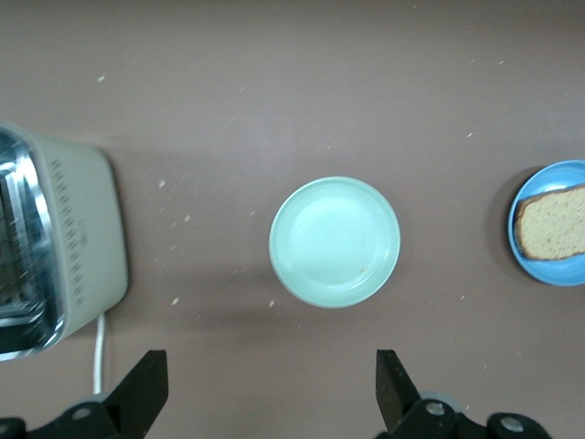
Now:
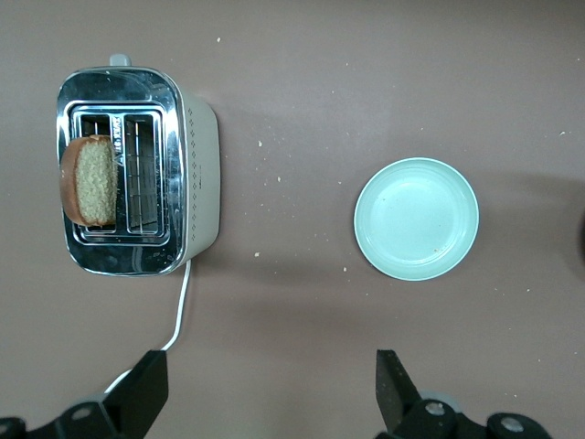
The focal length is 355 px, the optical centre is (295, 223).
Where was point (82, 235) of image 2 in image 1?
out of view
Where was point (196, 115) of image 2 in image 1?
[71, 166]
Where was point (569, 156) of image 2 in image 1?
[479, 157]
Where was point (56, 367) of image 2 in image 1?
out of view
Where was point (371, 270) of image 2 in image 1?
[299, 300]
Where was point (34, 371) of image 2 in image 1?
out of view
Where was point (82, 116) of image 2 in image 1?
out of view
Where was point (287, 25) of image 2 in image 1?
[173, 56]
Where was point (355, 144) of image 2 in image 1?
[262, 172]
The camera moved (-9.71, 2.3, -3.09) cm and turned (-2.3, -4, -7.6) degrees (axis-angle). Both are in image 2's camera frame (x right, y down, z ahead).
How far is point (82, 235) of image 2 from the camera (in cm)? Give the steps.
In image 1: out of view, so can't triangulate
Depth by eye ~ 42.0 cm
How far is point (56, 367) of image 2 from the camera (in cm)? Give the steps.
In image 1: out of view, so can't triangulate
Depth by eye ~ 64.2 cm
